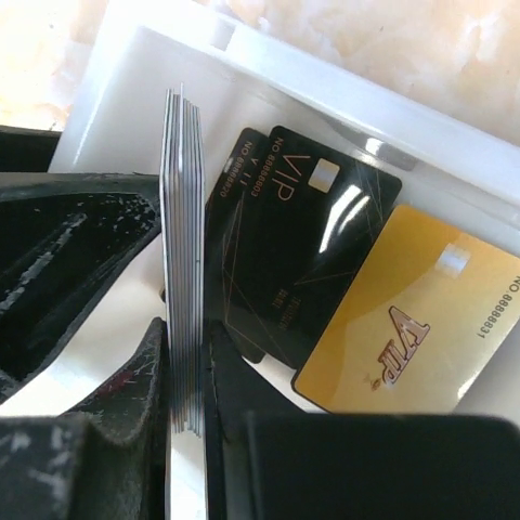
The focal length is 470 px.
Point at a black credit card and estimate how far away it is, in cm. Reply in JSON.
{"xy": [315, 203], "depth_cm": 18.4}
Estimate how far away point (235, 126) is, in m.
0.198
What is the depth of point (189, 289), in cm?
10.7
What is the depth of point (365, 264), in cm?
17.7
